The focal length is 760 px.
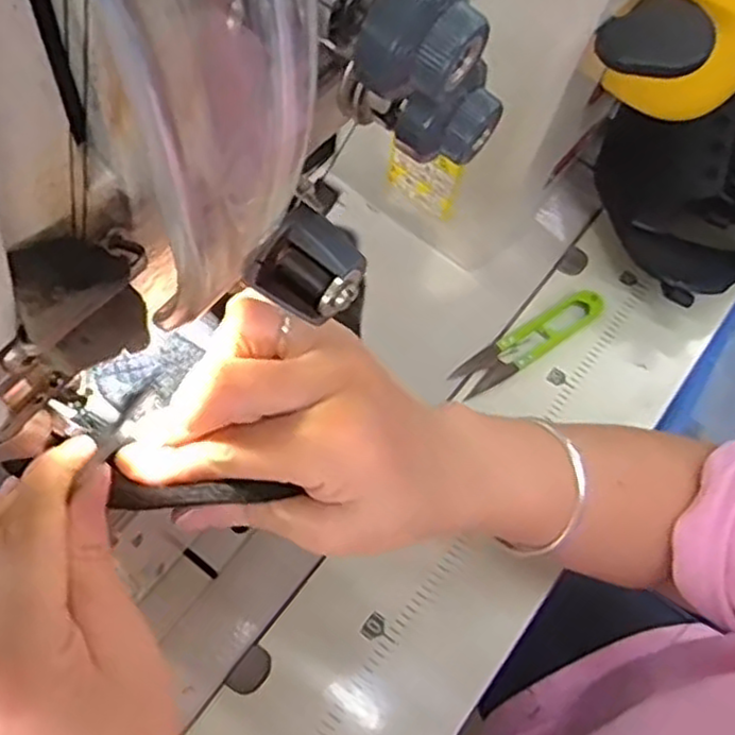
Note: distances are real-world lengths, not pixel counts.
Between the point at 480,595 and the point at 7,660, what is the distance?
285 mm

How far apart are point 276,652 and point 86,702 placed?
23.2 cm

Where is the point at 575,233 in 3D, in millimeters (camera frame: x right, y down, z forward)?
(154, -99, 565)

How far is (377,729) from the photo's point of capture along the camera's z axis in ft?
1.325

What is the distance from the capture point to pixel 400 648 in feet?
1.380

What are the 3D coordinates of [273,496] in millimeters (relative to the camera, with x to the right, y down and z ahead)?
(-31, 43, 254)

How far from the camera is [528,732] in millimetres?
570

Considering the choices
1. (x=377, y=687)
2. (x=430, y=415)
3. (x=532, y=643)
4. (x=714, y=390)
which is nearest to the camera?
(x=430, y=415)

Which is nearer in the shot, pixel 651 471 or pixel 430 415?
pixel 430 415

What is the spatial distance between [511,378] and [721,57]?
216mm

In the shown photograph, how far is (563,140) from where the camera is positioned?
490 millimetres

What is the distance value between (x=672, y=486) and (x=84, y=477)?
26.7 centimetres

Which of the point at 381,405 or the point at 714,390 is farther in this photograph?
the point at 714,390

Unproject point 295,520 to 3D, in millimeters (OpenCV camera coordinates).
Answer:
(-24, 51, 253)

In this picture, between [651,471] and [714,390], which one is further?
[714,390]

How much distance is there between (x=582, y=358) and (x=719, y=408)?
1.388ft

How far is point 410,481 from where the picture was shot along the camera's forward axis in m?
0.258

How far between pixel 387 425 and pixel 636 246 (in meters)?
0.348

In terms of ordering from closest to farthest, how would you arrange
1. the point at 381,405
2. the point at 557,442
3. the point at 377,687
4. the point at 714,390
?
1. the point at 381,405
2. the point at 557,442
3. the point at 377,687
4. the point at 714,390

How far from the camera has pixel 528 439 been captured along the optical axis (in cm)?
32.9

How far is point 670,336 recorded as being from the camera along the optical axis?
51.8 centimetres

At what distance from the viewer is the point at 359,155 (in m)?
0.519

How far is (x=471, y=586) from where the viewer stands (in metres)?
0.424
